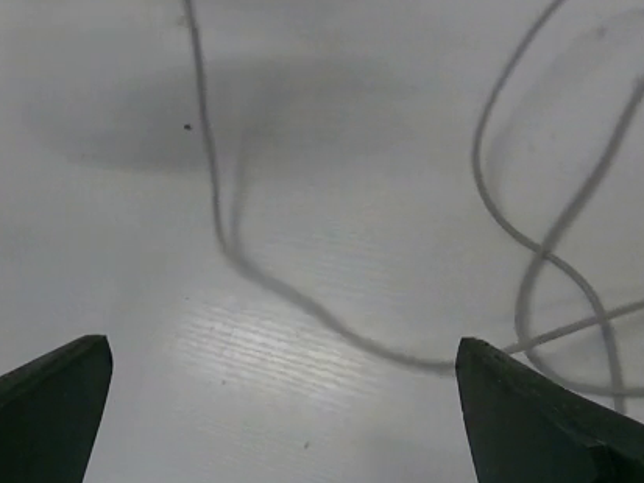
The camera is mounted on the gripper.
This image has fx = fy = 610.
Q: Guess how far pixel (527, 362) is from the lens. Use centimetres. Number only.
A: 31.2
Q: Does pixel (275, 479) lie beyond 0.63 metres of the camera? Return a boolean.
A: false
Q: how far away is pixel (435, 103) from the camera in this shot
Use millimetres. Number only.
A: 364
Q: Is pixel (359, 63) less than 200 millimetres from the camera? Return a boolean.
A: false
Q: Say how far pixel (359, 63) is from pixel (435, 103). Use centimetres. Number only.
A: 5.6
